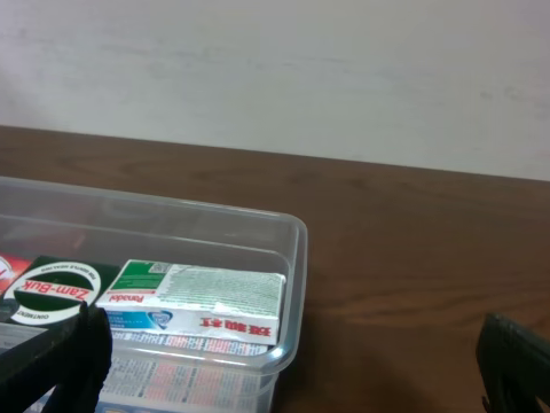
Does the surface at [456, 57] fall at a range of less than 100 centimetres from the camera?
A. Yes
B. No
A. Yes
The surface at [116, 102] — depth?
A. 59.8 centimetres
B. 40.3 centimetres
A. 59.8 centimetres
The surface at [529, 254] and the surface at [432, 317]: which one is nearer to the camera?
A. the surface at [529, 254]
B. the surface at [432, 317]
B. the surface at [432, 317]
